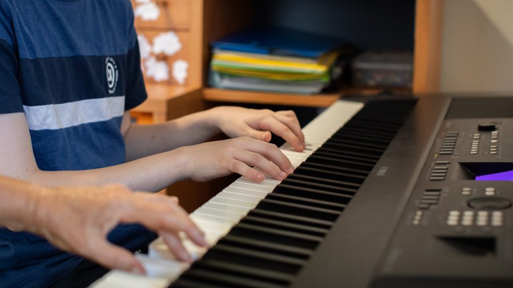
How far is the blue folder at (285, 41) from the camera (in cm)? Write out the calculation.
Edges: (223, 37), (340, 47)
Real span ~ 32.2 cm
Span in the image = sqrt((340 - 223)**2 + (47 - 37)**2) = 117 px
Focal length ~ 700 px
Depth = focal length * real span / span in the image = 700 * 32.2 / 117 = 192.6 cm
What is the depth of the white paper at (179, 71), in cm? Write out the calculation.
Edges: (181, 59), (179, 84)
Real span ~ 6.9 cm
Span in the image = sqrt((181 - 179)**2 + (84 - 59)**2) = 25 px
Depth = focal length * real span / span in the image = 700 * 6.9 / 25 = 193.2 cm
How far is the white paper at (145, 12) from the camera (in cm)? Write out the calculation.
Edges: (134, 11), (160, 11)
Real span ~ 7.2 cm
Span in the image = 160 - 134 = 26 px
Depth = focal length * real span / span in the image = 700 * 7.2 / 26 = 193.8 cm
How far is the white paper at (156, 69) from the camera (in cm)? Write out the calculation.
Edges: (143, 69), (169, 69)
Real span ~ 7.2 cm
Span in the image = 169 - 143 = 26 px
Depth = focal length * real span / span in the image = 700 * 7.2 / 26 = 193.8 cm
